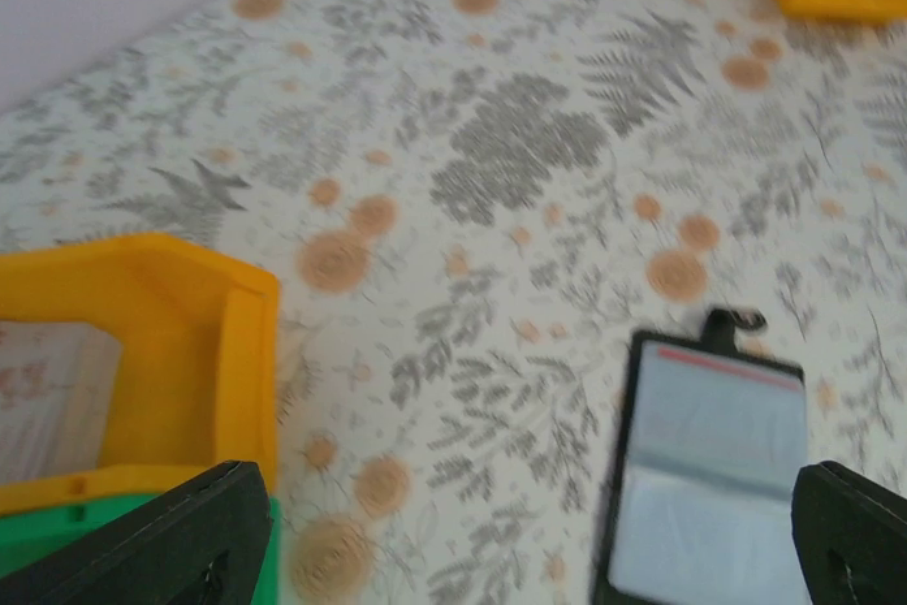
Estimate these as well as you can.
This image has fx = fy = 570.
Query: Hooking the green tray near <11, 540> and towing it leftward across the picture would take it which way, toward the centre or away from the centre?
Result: away from the centre
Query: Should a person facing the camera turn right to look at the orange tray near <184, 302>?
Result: yes
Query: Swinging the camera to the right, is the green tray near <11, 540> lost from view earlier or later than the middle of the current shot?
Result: earlier
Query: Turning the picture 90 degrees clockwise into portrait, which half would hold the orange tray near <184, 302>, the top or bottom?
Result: top
